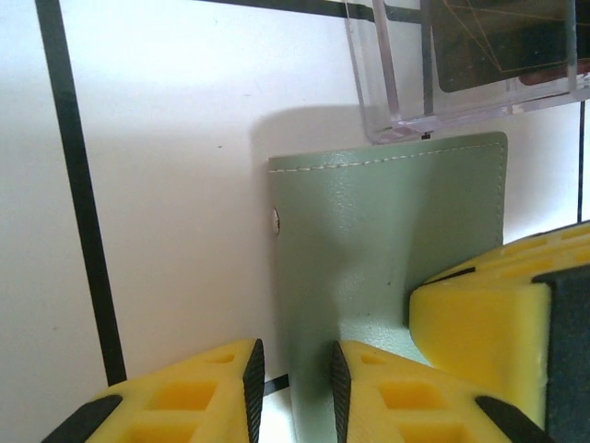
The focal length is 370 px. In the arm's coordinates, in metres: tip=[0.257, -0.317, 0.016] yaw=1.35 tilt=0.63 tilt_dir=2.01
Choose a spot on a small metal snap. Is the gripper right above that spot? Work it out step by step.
Small metal snap: at (275, 219)
Where the gripper would land: (295, 354)
Gap right in the picture ≈ -0.005 m
Gap up in the picture ≈ 0.036 m
Picture right, in the arm's axes = (cos(yaw), sin(yaw)) = (cos(1.35), sin(1.35)) = (0.219, 0.976)
Picture up, in the arm's axes = (-sin(yaw), cos(yaw)) = (-0.976, 0.219)
Move = gap right × picture right + gap up × picture up = -0.005 × (0.219, 0.976) + 0.036 × (-0.976, 0.219) = (-0.036, 0.003) m
New position = tip + move = (0.257, -0.317) + (-0.036, 0.003) = (0.221, -0.314) m
Length of the move = √((-0.036)² + 0.003²) = 0.036 m
Lined up (within 0.02 m)? 0.036 ≥ 0.02, so no
